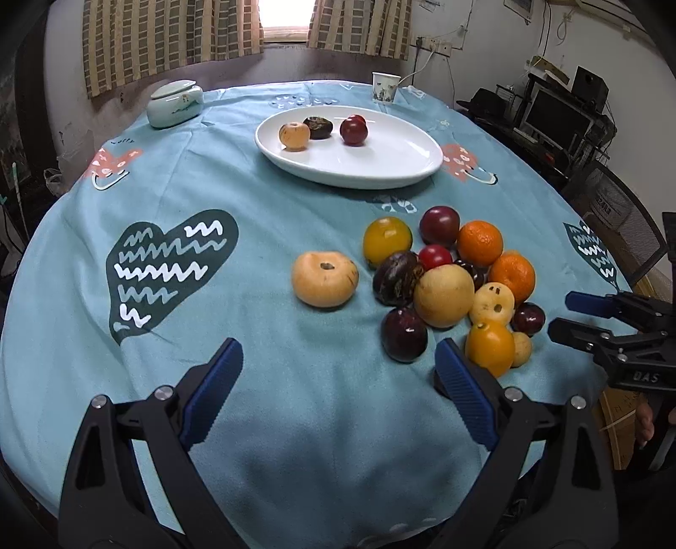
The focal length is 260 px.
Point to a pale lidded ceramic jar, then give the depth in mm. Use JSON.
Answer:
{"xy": [175, 103], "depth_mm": 370}

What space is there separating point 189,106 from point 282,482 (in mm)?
606

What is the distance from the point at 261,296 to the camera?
7.16 inches

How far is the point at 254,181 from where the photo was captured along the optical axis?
0.893 ft

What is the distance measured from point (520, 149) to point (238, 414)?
1.337 meters

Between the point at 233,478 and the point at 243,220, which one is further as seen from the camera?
the point at 243,220

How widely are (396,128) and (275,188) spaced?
9.75 inches

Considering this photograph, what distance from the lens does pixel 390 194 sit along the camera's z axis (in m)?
0.285

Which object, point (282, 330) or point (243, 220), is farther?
point (243, 220)

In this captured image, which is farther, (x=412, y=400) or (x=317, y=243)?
(x=317, y=243)

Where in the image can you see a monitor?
[554, 113]

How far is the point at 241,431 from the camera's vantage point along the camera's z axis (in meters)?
0.119

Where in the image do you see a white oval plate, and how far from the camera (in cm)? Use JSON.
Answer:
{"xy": [392, 165], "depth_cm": 32.2}

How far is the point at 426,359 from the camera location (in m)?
0.161

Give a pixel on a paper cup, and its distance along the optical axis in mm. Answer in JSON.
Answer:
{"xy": [385, 86], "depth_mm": 515}

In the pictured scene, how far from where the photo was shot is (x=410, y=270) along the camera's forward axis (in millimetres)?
170

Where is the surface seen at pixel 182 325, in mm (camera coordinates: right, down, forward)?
(-111, 41, 159)

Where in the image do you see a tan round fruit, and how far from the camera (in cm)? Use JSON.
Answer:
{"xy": [324, 278], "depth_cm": 16.5}

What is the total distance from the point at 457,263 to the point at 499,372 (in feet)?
0.311

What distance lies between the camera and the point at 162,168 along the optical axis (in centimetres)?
28.8

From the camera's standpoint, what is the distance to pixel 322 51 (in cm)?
88.4

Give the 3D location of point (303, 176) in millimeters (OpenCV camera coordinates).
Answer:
(-36, -96, 260)
